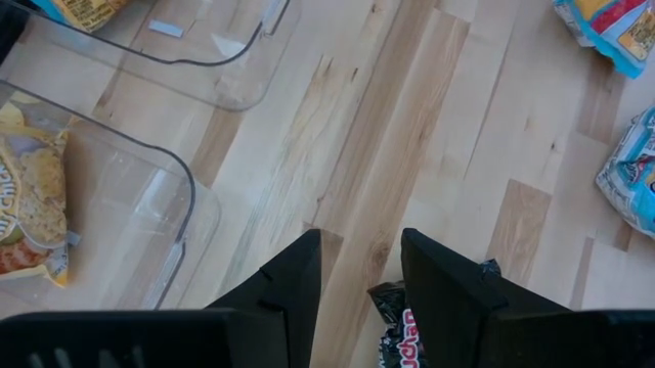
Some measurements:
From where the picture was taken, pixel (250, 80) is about 12.7 in away.
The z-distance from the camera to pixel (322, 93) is 12.9 in.
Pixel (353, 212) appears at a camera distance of 12.2 in.
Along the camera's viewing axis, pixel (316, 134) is 12.6 in out.
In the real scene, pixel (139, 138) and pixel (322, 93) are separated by 7.0 in, point to point.
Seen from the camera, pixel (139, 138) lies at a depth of 12.1 in.
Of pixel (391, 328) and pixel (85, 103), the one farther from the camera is pixel (85, 103).
